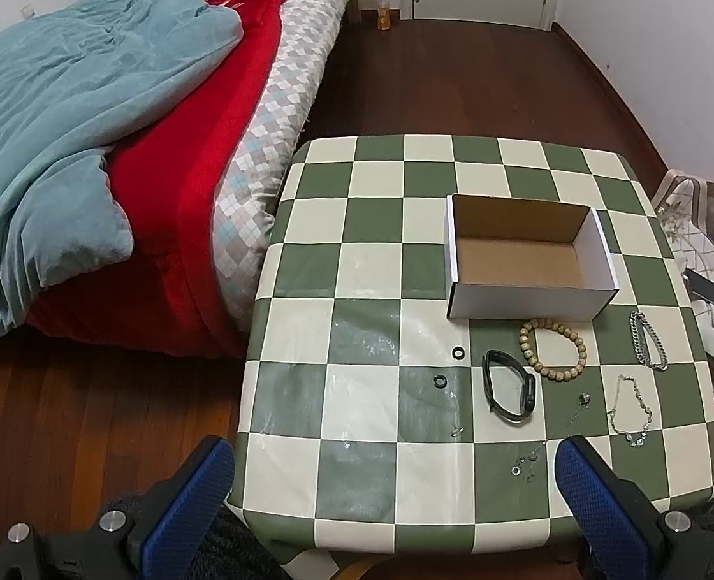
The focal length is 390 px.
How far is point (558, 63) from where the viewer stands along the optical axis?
159.7cm

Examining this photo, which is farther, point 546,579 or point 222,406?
point 222,406

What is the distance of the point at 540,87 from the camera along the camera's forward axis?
1.449 m

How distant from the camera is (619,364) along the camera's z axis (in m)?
0.364

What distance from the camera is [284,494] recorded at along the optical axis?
338 mm

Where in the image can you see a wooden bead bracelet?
(554, 348)

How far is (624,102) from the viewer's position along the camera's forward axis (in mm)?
1267

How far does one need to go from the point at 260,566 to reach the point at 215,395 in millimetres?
612

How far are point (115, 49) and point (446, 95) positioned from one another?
1224 millimetres

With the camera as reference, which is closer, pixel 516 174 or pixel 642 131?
pixel 516 174

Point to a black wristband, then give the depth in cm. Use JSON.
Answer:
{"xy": [509, 387], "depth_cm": 37.0}

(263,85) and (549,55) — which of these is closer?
(263,85)

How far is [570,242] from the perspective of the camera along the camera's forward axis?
0.450 meters

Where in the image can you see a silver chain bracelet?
[648, 341]

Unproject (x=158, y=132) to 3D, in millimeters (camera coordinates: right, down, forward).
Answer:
(-362, -289, 602)

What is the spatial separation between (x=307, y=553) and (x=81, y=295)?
0.598 m

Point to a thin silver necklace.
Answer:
[630,412]

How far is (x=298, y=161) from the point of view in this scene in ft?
1.927

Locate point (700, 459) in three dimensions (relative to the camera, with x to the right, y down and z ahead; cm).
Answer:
(39.2, 18.7, 28.6)

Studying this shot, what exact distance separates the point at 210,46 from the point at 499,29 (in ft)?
6.308

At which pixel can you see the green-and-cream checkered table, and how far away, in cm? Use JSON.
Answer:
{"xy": [364, 338], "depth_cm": 41.8}

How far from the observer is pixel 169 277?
55.2cm
